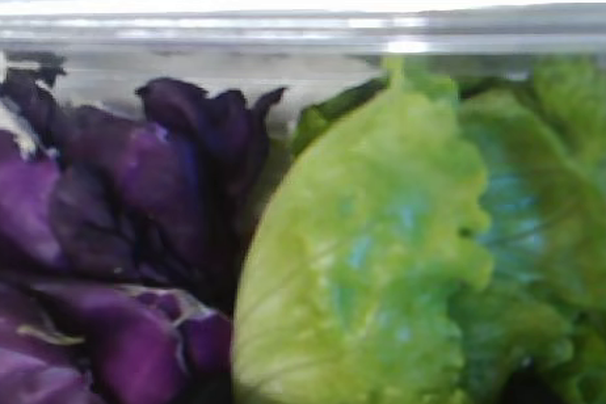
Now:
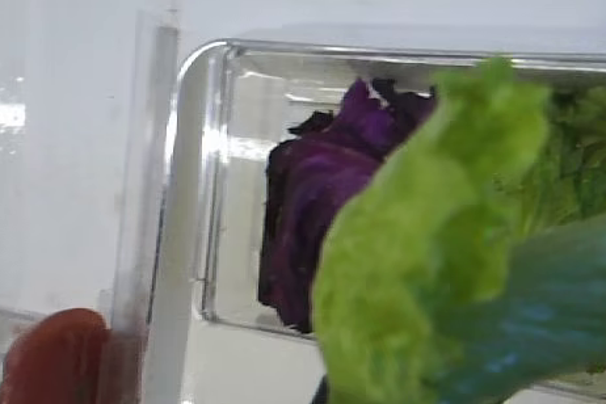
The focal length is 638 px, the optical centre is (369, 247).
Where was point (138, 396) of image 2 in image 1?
out of view
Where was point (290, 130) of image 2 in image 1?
out of view
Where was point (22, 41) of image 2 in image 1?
out of view
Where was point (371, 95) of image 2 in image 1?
out of view
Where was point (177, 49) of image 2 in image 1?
out of view
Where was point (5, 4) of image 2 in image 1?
out of view
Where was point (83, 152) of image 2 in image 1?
out of view
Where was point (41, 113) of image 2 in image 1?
out of view
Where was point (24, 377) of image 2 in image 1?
out of view
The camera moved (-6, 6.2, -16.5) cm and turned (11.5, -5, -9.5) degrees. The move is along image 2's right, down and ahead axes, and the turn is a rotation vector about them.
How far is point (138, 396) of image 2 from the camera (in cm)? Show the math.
Same point in image 1: out of view, so can't triangulate
Estimated depth ~ 35.7 cm
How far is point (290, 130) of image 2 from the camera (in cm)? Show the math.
Same point in image 1: out of view, so can't triangulate
Estimated depth ~ 33.3 cm
